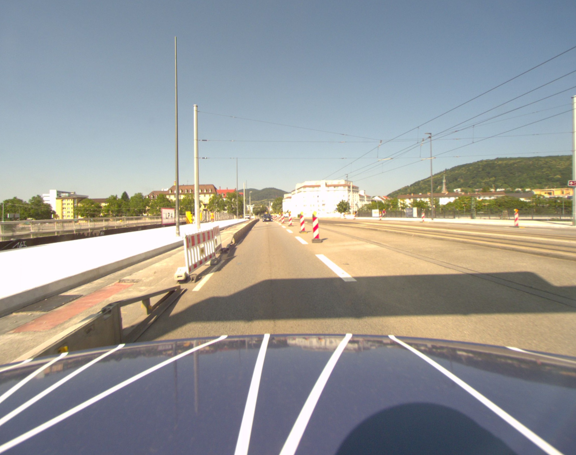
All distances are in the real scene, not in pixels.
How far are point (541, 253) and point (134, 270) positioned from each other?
12.3m

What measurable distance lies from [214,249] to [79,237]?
10414 millimetres

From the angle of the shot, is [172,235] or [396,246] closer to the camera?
[396,246]

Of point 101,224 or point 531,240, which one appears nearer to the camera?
point 531,240

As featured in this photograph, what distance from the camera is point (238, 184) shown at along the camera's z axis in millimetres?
45005

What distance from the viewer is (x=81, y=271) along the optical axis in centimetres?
625

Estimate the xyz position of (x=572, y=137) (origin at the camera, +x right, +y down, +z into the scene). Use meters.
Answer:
(21.16, -6.84, 19.79)

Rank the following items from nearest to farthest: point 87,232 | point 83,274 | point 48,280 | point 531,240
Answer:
point 48,280
point 83,274
point 531,240
point 87,232

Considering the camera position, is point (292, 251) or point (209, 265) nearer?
point (209, 265)

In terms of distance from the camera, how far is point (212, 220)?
34588 mm

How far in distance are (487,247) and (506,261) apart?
1.72 m

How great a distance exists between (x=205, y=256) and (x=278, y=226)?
18.8 m

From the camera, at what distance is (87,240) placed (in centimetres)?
1321

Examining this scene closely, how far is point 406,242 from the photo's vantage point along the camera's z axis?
38.0 ft

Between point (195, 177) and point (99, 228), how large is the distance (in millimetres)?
7080

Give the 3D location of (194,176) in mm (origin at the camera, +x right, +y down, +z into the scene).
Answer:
(-7159, -3917, 17717)

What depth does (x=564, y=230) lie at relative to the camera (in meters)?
19.2

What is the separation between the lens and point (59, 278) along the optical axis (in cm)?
546

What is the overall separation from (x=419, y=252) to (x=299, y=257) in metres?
4.20

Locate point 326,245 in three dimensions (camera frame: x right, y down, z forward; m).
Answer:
(1.68, 0.81, 11.25)

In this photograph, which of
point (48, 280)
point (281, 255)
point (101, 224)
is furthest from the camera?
point (101, 224)

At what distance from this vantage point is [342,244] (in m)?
11.4

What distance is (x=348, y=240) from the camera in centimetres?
1298
